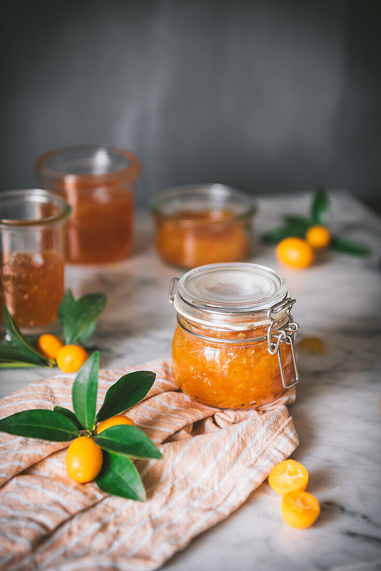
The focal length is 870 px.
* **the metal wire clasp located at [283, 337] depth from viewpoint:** 23.5 inches.
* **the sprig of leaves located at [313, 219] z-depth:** 37.3 inches.
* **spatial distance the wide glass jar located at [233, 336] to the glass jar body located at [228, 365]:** 0.8 inches.
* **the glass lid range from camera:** 24.4 inches.
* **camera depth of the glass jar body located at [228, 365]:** 23.5 inches.
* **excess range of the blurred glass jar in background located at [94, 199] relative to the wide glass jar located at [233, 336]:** 9.9 inches.
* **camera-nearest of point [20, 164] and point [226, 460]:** Point [226, 460].
